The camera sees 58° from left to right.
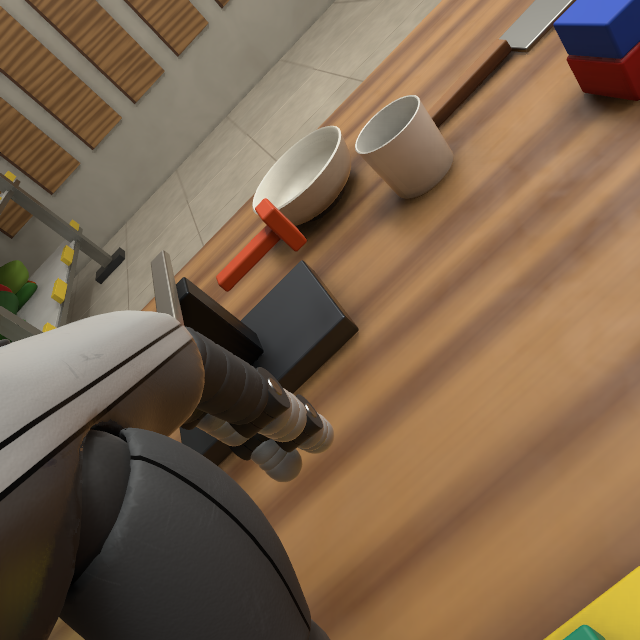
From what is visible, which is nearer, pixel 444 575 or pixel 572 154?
pixel 444 575

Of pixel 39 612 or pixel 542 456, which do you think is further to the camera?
pixel 542 456

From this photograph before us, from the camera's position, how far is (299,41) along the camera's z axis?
443.8cm

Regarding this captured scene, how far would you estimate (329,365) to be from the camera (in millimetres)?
398

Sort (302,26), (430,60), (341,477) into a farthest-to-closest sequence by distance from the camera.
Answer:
(302,26), (430,60), (341,477)

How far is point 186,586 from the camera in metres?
0.078

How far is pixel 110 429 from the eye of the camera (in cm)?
9.0

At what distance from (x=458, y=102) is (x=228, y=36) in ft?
14.423

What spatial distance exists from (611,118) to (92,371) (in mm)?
367

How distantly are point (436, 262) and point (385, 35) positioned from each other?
10.406 ft

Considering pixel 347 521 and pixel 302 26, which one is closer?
pixel 347 521

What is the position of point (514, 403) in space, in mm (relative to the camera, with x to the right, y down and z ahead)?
(95, 41, 280)

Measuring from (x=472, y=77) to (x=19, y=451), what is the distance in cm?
49.9

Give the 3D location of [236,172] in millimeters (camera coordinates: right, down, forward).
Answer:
(-511, -902, 3494)

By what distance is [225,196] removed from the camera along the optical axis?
3.356 metres

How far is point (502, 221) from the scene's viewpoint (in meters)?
0.366

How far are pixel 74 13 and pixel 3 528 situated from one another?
477.4 cm

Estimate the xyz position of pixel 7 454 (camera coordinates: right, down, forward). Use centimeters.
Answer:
(-3.6, 1.5, 6.6)

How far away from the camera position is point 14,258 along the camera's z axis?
4594mm

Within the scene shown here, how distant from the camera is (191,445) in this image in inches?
16.61

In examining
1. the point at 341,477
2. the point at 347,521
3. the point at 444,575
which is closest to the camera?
the point at 444,575

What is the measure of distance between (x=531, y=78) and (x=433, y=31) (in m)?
0.237

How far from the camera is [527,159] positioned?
38.7 centimetres
